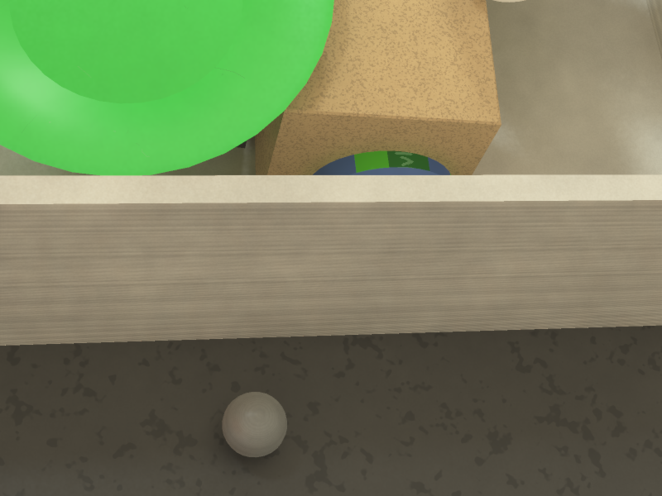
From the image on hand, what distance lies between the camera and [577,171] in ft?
1.771

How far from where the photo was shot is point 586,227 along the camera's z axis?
1.353 feet

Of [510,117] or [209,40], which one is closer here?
[209,40]

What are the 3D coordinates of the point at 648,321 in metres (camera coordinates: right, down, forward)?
(0.139, 0.032, 0.509)

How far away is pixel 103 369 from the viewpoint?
1.512 feet

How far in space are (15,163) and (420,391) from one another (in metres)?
0.196

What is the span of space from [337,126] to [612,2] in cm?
22.3

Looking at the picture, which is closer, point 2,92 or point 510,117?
point 2,92

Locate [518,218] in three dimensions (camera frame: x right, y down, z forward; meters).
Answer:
(0.065, -0.010, 0.400)

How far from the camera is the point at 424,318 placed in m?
0.478

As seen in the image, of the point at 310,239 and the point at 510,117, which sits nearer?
the point at 310,239

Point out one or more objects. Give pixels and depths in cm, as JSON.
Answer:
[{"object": "ball", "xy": [254, 424], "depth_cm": 43.7}]

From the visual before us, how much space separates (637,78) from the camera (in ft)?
1.872

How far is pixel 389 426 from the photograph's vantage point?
0.472 meters

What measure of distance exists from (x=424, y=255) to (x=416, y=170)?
1.86 inches

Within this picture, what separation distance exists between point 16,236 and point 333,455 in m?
0.161

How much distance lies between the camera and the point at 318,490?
0.455 m

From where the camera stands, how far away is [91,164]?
40.2 cm
